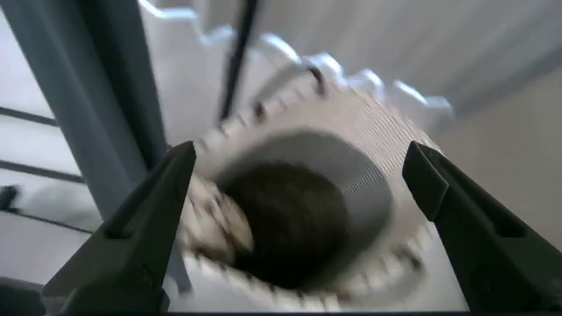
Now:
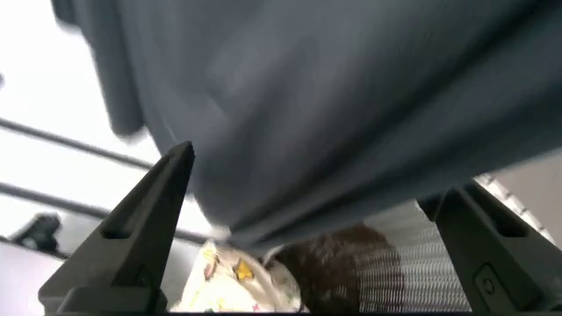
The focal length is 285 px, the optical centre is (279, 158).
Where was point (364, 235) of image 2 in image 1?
[315, 179]
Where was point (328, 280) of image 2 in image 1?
[287, 223]
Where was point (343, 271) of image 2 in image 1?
[301, 215]
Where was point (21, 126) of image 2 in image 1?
out of view
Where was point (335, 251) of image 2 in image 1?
[293, 198]
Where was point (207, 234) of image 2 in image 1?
hidden
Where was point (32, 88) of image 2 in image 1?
out of view
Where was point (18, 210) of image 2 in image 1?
out of view
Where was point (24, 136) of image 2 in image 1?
out of view
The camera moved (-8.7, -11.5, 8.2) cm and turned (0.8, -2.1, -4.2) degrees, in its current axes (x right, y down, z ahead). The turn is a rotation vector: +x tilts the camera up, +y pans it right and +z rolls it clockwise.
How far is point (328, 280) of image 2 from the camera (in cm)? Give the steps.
In image 1: (287, 223)
Lens distortion: small
Without the rotation = (287, 223) rotated by (-0.8, 2.1, 4.2) degrees = (293, 228)
Shift in y = 228 - 280 = -52 px
Pixels from centre = 228 - 158 = 70 px
Depth = (focal length * move down - pixels from centre * move ahead) / shift = (285 * (-11.5) - 70 * 8.2) / (-52) = (-3277.5 - 574) / (-52) = -3851.5 / (-52) = 74.1 cm
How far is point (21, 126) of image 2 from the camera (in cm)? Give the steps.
In image 1: out of view, so can't triangulate
Estimated depth ≈ 68.0 cm
